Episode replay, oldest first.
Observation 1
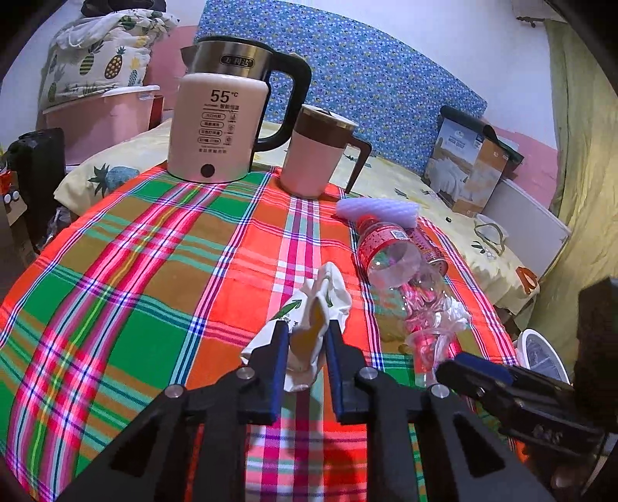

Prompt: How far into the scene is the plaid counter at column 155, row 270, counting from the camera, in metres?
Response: approx. 0.162 m

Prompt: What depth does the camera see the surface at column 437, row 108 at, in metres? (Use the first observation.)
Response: approx. 1.117 m

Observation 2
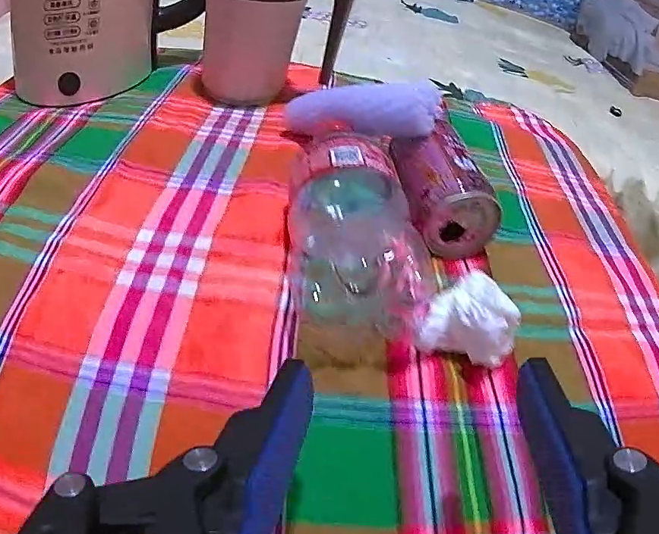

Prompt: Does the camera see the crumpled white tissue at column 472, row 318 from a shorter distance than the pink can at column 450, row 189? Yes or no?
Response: yes

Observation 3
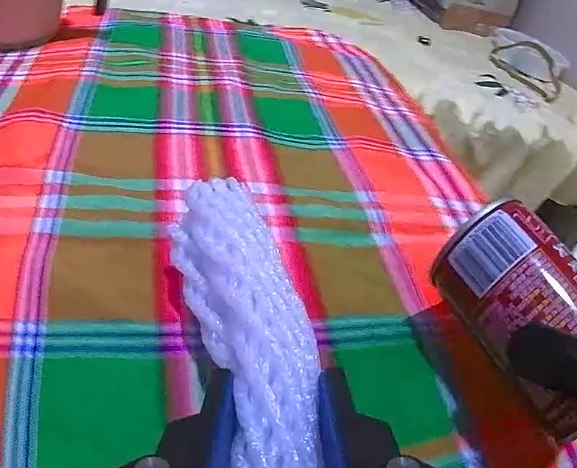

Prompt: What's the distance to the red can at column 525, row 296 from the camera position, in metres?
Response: approx. 0.136 m

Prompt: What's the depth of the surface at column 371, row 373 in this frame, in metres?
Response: approx. 0.166 m

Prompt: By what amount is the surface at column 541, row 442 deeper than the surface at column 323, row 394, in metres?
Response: approx. 0.053 m

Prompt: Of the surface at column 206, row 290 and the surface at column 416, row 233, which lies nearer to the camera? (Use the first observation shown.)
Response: the surface at column 206, row 290

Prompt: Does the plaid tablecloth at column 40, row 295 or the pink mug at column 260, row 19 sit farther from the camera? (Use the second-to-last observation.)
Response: the pink mug

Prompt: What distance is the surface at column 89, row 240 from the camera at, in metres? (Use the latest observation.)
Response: approx. 0.173 m

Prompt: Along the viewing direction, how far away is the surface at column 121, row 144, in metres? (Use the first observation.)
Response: approx. 0.498 m

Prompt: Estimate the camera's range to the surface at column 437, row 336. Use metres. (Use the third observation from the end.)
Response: approx. 0.160 m

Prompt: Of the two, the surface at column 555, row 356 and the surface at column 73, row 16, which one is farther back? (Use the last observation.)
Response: the surface at column 73, row 16

